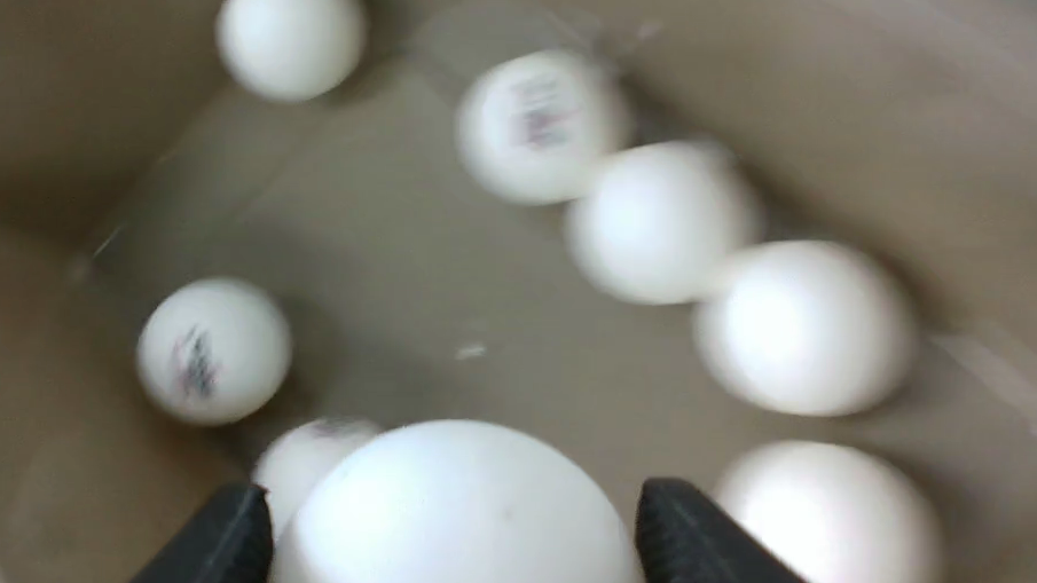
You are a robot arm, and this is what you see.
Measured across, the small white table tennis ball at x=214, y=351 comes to 4.3 centimeters.
